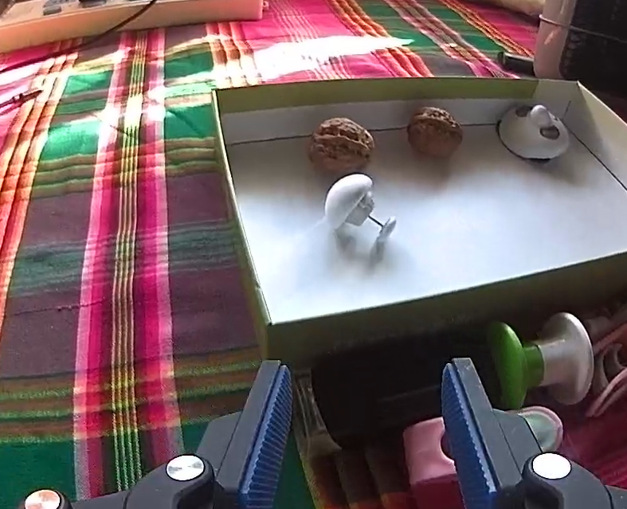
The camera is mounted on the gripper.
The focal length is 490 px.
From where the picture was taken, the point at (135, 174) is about 23.8 cm away.
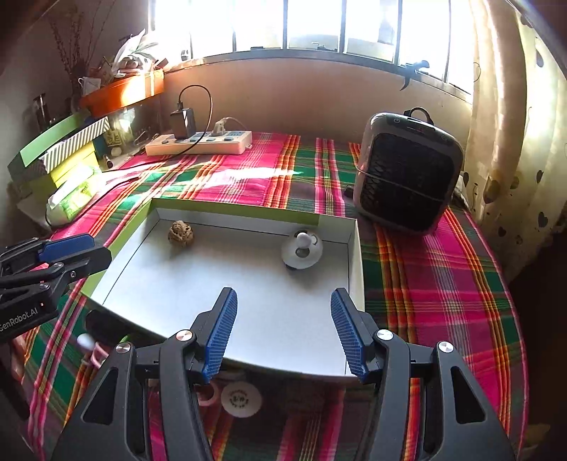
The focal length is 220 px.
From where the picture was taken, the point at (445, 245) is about 23.1 cm away.
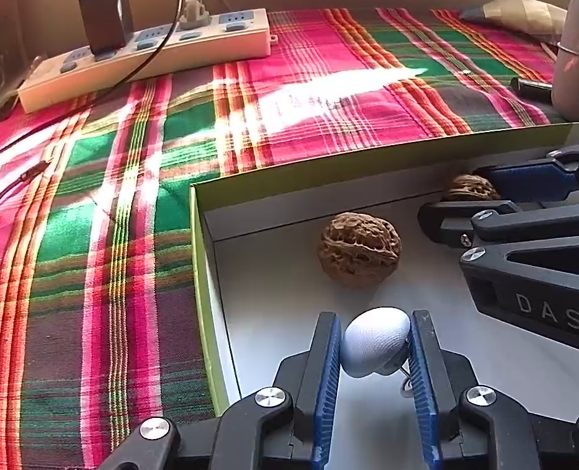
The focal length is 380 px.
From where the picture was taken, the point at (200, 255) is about 13.3 cm away.
